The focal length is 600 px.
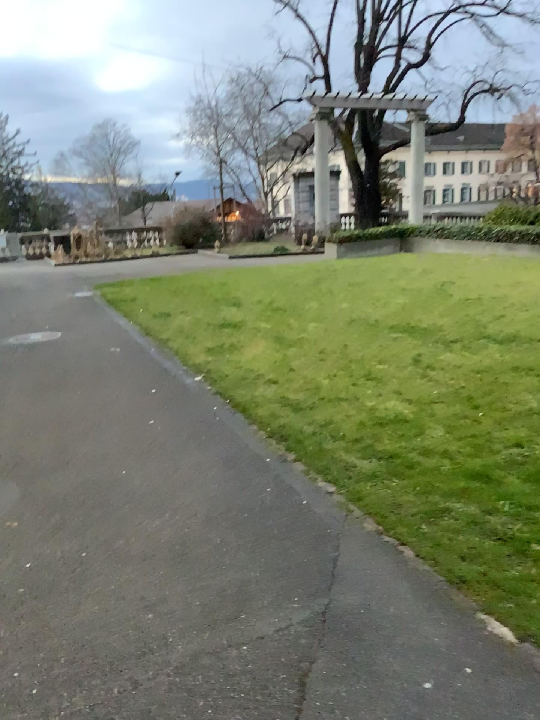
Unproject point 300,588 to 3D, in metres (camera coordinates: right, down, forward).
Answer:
(0.13, 0.95, 2.40)

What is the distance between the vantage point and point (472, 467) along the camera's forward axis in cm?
333

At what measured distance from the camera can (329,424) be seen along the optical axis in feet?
13.5

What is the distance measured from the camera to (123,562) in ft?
8.65

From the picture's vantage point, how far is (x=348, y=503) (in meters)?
3.07

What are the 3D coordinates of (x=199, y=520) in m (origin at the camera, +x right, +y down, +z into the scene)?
(-0.34, 0.84, 2.98)

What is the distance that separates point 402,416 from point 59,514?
7.46 feet

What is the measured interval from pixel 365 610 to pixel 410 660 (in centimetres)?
28

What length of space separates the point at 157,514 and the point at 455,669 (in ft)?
5.35

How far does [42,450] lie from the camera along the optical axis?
13.2 feet

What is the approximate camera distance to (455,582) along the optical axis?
2.37m

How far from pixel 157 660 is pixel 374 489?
1.53 m

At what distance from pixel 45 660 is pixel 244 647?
69 centimetres

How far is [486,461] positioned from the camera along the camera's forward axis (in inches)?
133

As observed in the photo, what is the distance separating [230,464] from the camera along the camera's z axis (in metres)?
3.67

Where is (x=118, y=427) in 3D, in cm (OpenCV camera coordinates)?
(-110, 55, 438)

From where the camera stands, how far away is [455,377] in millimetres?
4797

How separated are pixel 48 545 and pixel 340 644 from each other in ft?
4.89
